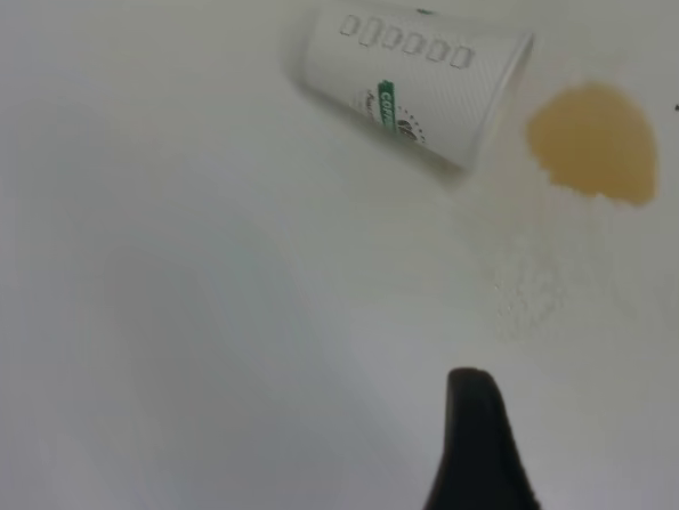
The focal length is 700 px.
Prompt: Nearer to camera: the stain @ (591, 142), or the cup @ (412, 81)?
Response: the cup

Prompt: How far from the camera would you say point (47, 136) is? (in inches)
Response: approximately 18.6 in

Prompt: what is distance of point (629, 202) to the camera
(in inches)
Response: approximately 18.3 in

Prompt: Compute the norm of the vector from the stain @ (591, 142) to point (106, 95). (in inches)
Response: approximately 13.0 in

